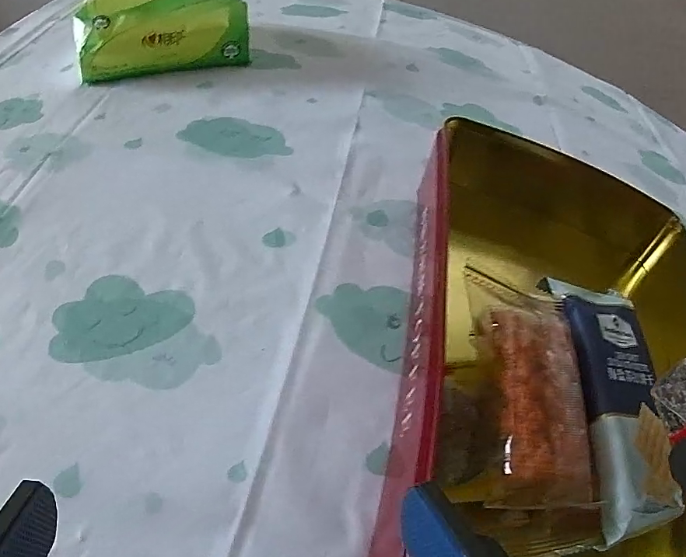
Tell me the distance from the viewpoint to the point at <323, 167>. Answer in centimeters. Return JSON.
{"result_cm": 28.2}

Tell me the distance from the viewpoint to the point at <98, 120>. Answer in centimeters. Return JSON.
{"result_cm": 28.6}

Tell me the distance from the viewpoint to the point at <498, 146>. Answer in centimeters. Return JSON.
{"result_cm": 26.0}

